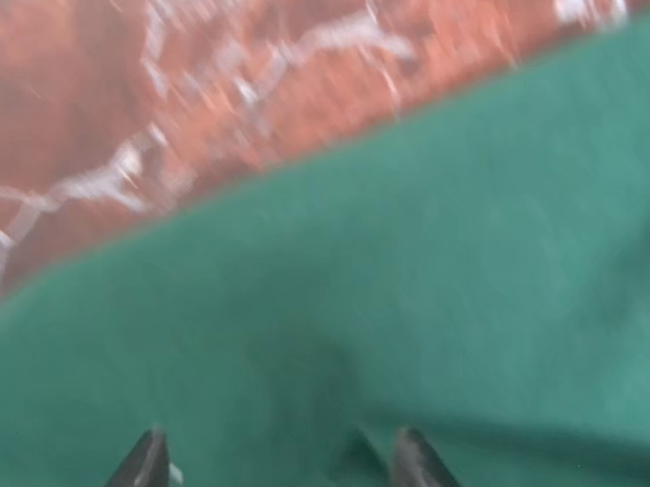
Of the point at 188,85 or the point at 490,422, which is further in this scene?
the point at 188,85

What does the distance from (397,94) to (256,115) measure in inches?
1.62

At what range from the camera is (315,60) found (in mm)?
138

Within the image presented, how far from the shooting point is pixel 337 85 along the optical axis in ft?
0.45

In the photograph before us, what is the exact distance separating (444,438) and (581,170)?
65 millimetres

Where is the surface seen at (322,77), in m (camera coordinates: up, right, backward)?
(0.046, -0.001, -0.137)

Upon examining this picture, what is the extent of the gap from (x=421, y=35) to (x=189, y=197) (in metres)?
0.08

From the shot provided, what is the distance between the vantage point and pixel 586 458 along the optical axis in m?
0.11

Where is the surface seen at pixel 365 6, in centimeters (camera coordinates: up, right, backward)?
(6.6, 1.2, -13.7)

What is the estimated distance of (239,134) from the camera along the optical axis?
13.9cm

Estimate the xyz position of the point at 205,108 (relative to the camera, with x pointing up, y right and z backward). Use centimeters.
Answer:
(3.8, -3.7, -14.0)

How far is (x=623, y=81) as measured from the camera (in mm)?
118

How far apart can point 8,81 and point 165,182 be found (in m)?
0.07

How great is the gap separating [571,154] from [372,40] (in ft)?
0.19

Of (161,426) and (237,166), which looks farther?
(237,166)

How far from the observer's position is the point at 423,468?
0.09 m

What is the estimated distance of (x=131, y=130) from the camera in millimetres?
143

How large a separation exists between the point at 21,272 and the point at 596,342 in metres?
0.15

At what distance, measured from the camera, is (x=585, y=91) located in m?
0.12

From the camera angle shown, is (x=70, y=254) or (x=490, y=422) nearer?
(x=490, y=422)

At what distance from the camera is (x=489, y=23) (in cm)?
13.2
